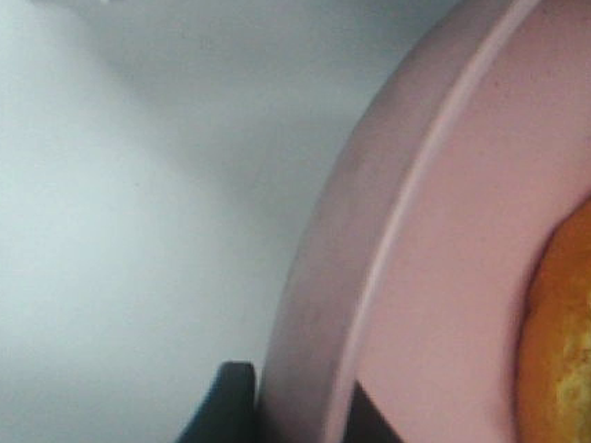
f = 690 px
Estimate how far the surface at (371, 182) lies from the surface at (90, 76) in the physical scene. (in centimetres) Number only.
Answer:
17.1
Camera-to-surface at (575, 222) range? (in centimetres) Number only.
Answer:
15.2
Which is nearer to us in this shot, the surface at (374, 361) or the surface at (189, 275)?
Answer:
surface at (374, 361)
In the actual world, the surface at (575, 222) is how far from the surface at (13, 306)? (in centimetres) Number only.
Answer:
17.7
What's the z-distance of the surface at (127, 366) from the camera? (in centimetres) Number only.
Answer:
25.2
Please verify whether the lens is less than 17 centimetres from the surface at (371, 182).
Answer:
yes
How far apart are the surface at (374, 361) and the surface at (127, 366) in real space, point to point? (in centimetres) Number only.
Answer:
14.8
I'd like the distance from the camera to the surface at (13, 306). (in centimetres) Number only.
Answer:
23.1
